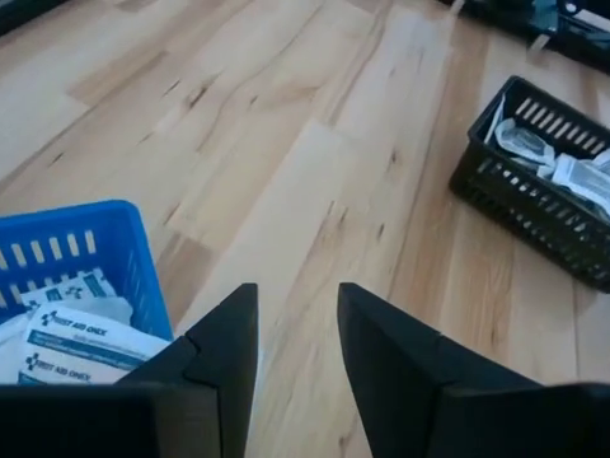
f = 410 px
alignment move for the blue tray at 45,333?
Left 0.092 m, down 0.032 m
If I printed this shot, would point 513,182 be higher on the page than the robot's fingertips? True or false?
True
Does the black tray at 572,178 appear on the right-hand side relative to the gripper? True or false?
True
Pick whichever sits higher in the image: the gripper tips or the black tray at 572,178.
The black tray at 572,178
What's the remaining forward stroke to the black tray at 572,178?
0.188 m
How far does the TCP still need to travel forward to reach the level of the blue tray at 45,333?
0.034 m
